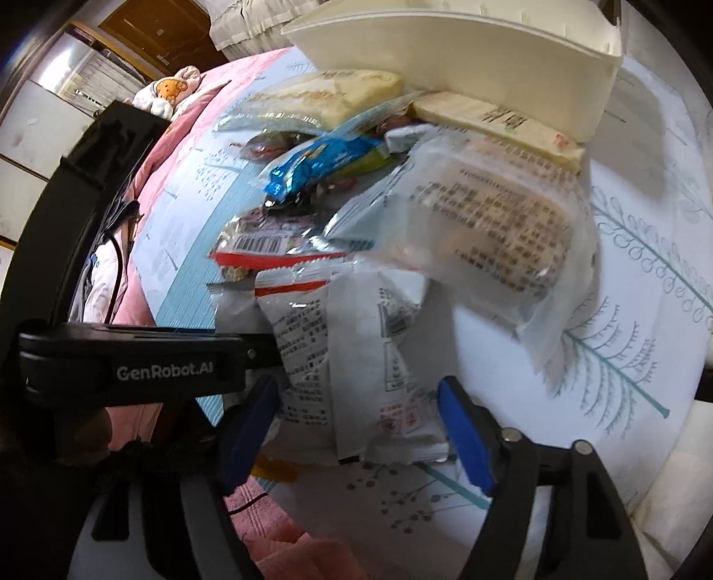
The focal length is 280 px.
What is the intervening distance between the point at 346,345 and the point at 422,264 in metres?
0.05

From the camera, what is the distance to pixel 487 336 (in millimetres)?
128

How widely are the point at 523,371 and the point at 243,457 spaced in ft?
0.42

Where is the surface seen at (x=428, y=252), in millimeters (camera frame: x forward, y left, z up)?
(109, -30, 23)

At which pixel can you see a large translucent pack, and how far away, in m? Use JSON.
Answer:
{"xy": [489, 222], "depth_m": 0.093}

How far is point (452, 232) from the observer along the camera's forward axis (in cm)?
9.9

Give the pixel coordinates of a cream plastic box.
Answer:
(467,58)

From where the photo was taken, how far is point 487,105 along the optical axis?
13.8 centimetres

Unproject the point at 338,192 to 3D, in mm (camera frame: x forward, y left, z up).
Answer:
(172, 12, 77)

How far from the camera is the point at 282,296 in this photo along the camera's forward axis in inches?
4.62

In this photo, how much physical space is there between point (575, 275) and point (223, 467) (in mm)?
144

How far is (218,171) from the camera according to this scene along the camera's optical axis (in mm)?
268

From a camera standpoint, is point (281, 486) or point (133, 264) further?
point (133, 264)

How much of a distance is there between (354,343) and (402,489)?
0.09 metres

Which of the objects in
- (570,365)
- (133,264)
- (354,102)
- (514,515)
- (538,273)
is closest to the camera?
(514,515)

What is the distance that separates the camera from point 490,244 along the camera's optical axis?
0.09 meters

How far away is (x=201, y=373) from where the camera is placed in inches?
3.35

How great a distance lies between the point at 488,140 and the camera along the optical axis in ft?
0.35

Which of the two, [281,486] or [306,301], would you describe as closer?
[306,301]
